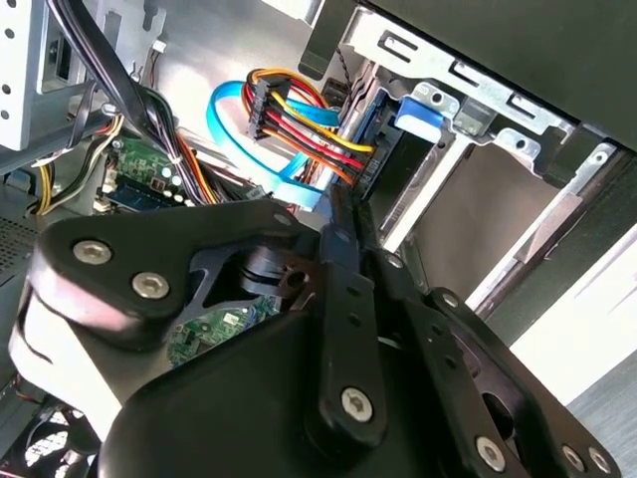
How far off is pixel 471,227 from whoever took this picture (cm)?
About 23.7 cm
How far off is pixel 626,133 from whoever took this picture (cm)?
About 12.3 cm
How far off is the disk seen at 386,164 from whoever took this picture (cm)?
About 15.7 cm
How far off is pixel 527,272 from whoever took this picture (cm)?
About 15.2 cm
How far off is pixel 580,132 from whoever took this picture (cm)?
About 12.9 cm
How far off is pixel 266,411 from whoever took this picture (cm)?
About 6.5 cm
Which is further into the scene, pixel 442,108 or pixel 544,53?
Pixel 442,108
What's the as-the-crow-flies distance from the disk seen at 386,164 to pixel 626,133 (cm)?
About 7.8 cm
